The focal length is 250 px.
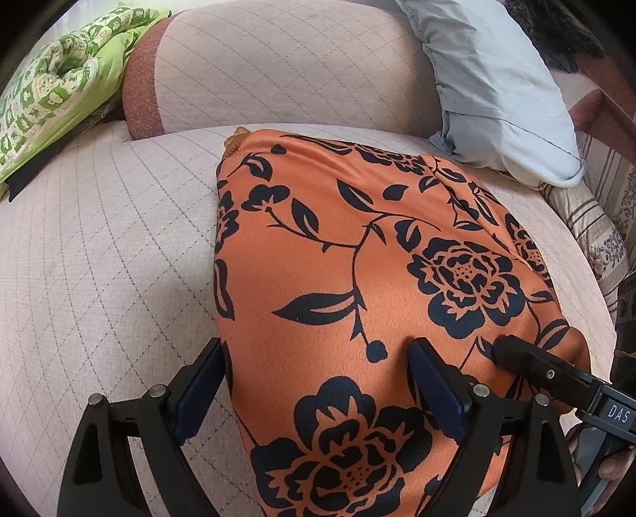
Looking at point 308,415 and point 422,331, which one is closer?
point 308,415

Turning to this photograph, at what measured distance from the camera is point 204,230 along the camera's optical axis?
0.179m

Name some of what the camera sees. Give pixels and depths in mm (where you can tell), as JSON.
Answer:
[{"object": "pale blue pillow", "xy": [497, 88]}, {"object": "quilted beige sofa seat", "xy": [99, 259]}, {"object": "orange garment", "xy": [358, 278], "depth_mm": 109}, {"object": "green patterned cloth", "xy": [60, 92]}, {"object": "backrest", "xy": [278, 72], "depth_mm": 245}]

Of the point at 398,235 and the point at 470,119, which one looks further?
the point at 470,119

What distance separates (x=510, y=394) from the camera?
89mm

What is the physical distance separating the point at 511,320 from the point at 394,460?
9.9 cm

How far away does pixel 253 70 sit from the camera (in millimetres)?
237

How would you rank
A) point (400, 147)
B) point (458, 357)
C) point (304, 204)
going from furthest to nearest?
point (400, 147) > point (304, 204) > point (458, 357)

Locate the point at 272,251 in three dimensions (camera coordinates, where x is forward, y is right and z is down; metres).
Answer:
(0.112, -0.021, -0.010)

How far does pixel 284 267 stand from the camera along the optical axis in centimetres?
10.8

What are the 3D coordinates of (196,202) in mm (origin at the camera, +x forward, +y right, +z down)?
(193, -108, -64)

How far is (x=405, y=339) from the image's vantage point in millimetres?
102

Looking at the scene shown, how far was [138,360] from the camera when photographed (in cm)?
12.3

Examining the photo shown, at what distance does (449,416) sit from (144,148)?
407 millimetres

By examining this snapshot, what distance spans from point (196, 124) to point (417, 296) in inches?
14.66

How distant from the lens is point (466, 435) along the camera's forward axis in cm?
5.0

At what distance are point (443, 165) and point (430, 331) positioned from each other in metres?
0.148

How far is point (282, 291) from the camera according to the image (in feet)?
0.333
